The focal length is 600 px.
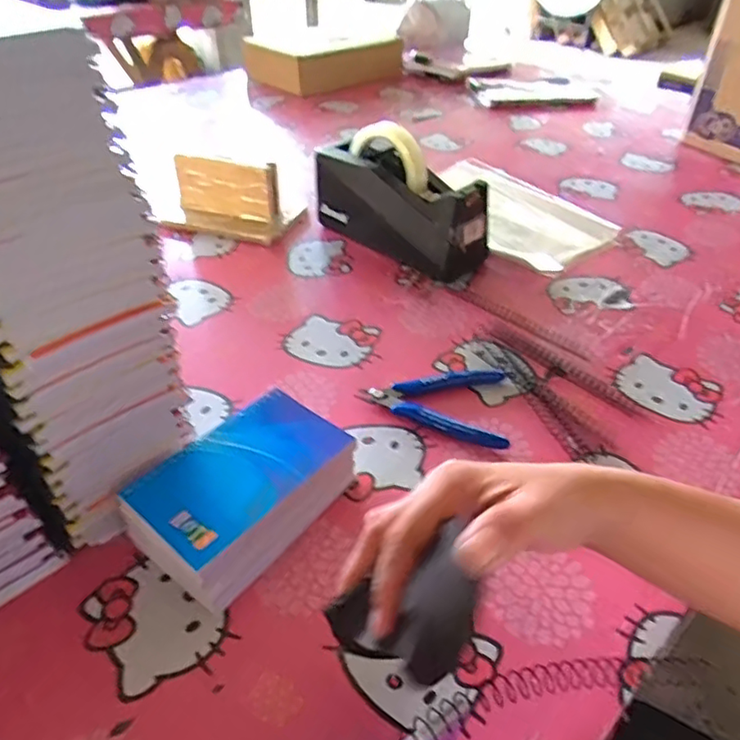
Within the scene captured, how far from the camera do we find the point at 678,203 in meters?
0.797

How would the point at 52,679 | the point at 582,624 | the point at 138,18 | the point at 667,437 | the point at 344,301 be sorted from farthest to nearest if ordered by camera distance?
the point at 138,18, the point at 344,301, the point at 667,437, the point at 582,624, the point at 52,679

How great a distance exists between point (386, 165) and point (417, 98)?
582mm

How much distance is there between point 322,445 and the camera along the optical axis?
39.8 cm

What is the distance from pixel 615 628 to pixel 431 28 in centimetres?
132.4

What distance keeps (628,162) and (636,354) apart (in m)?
0.494

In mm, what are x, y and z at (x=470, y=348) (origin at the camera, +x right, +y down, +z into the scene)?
(91, -20, 542)

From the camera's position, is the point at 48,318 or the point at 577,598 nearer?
the point at 48,318

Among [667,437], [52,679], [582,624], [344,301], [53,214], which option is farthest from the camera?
[344,301]

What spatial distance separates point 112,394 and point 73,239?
100 mm

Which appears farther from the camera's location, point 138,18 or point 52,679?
point 138,18

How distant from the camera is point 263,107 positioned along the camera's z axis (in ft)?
3.751

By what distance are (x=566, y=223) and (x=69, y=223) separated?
0.598m

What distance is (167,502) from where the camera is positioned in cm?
36.4

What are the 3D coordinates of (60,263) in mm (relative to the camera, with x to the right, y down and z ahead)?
(-149, -51, 287)

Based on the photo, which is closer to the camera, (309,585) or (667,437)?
(309,585)

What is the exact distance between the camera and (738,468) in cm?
44.6

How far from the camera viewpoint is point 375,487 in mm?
427

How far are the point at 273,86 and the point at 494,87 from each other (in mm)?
435

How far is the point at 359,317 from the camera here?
583 millimetres

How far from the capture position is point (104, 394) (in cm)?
34.5

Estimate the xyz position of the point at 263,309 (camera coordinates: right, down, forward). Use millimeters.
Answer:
(-106, -60, 595)

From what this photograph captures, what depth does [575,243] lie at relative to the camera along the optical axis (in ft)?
2.334
